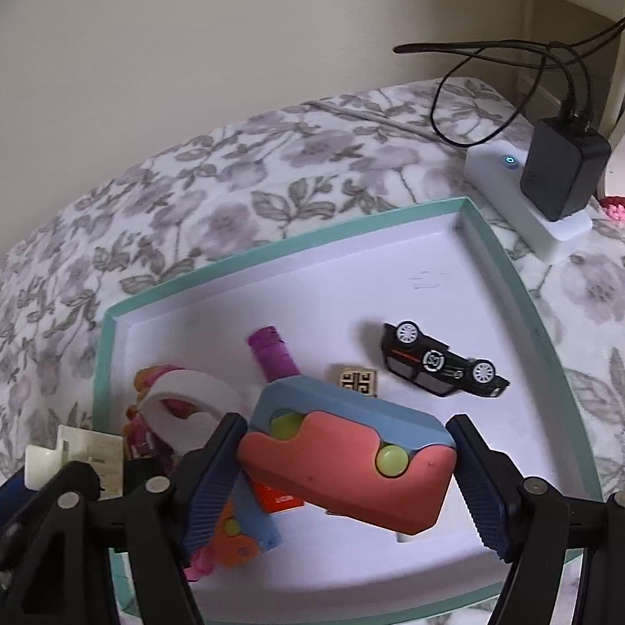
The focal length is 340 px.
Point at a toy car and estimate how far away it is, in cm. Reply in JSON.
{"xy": [413, 356], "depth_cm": 16.7}
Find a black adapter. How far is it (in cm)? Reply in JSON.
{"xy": [568, 159], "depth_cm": 14.7}
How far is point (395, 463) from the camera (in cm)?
9.9
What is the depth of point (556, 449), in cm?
15.5
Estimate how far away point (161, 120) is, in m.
0.348
